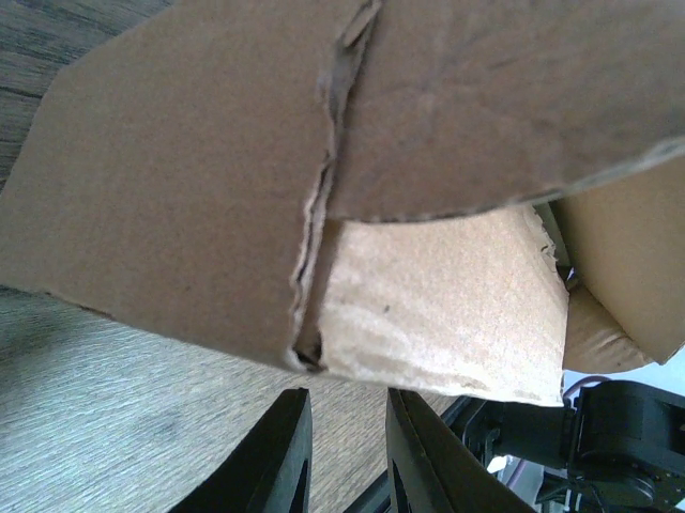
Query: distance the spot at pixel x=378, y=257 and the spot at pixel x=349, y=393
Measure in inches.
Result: About 6.6 inches.
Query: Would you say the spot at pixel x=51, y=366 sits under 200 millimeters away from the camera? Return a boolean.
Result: True
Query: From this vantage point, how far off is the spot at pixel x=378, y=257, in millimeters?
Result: About 53 millimeters.
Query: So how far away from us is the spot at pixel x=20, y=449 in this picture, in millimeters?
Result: About 96 millimeters.
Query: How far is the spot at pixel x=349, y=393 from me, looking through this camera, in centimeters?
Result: About 20.8 centimeters.
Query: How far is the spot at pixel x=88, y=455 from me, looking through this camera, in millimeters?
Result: About 108 millimeters.
